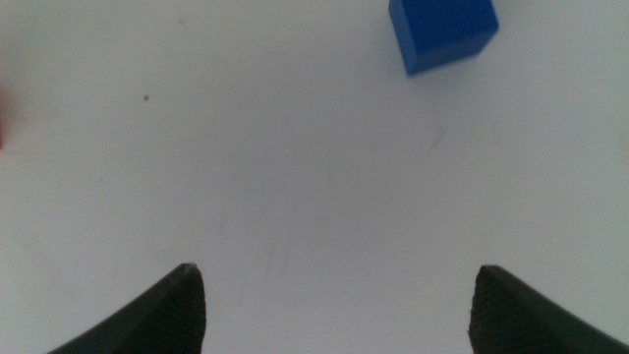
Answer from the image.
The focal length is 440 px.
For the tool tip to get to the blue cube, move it 3 inches right, 2 inches up and 7 inches forward.
